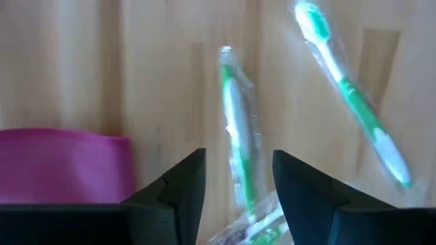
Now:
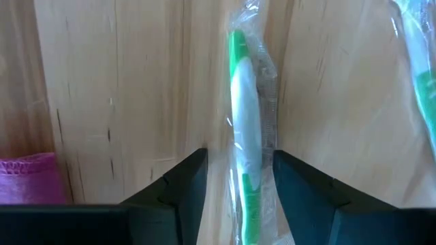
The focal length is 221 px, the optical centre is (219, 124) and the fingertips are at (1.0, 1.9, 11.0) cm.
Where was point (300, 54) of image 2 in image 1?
[266, 74]
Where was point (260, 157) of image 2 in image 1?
[249, 141]
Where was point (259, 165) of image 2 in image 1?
[249, 146]
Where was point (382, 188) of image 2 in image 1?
[337, 162]
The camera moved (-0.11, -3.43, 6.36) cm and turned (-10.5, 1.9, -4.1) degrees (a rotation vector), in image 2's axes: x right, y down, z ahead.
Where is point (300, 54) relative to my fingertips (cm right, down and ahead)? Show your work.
In image 1: (266, 74)
Lens distortion: small
Corrected for the turn = (266, 74) rotated by (10.5, -1.9, 4.1) degrees = (266, 33)
Disparity in x = 266 - 300 = -34 px
Pixels from centre = 266 - 219 = 47 px
Depth = (focal length · move right - pixels from centre · move ahead) / disparity = (221 · (-0.11) - 47 · 6.36) / (-34) = (-24.31 - 298.92) / (-34) = -323.23 / (-34) = 9.5 cm
Right of the camera = (x - centre x) · depth / focal length = (300 - 219) · 9.5 / 221 = 3.5 cm
Down from the camera = (y - centre y) · depth / focal length = (54 - 124) · 9.5 / 221 = -3.0 cm
Offset = (right, down, depth) - fingertips = (3.5, -3.0, 9.5) - (1.0, 1.9, 11.0) = (2.5, -4.9, -1.5) cm
Would closing now pinch that exact spot? no
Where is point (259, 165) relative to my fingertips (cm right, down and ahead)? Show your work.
In image 1: (249, 146)
Lens distortion: small
Corrected for the turn = (249, 146) rotated by (10.5, -1.9, 4.1) degrees = (241, 107)
Disparity in y = 107 - 165 = -58 px
Pixels from centre = 107 - 124 = -17 px
Depth = (focal length · move down - pixels from centre · move ahead) / disparity = (221 · (-3.43) - (-17) · 6.36) / (-58) = (-758.03 - (-108.12)) / (-58) = -649.91 / (-58) = 11.2 cm
Right of the camera = (x - centre x) · depth / focal length = (259 - 219) · 11.2 / 221 = 2.0 cm
Down from the camera = (y - centre y) · depth / focal length = (165 - 124) · 11.2 / 221 = 2.1 cm
Offset = (right, down, depth) - fingertips = (2.0, 2.1, 11.2) - (1.0, 1.9, 11.0) = (1.0, 0.2, 0.2) cm
Would closing now pinch that exact spot? yes
